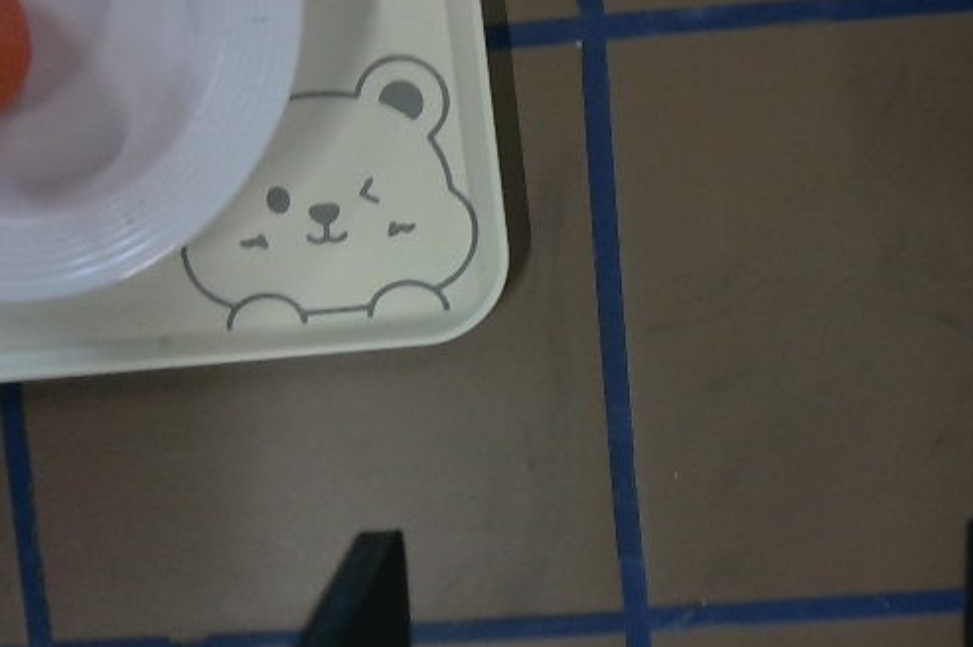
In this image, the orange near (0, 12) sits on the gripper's left.
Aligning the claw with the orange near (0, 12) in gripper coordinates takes 9.4 inches to the left and 4.6 inches up.
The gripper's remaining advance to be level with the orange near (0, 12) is 7.4 inches.
